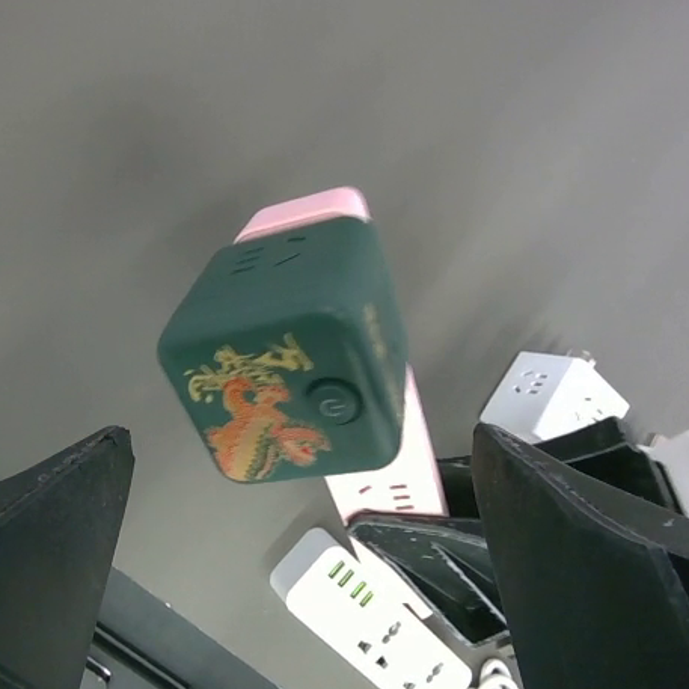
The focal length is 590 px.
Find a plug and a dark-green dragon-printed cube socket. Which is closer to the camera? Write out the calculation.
Plug: at (551, 395), depth ≈ 37.7 cm
Dark-green dragon-printed cube socket: at (282, 355), depth ≈ 14.3 cm
Compare the depths: 14.3 < 37.7
Closer: dark-green dragon-printed cube socket
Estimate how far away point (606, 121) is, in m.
0.43
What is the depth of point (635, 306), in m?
0.46
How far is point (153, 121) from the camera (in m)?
0.33
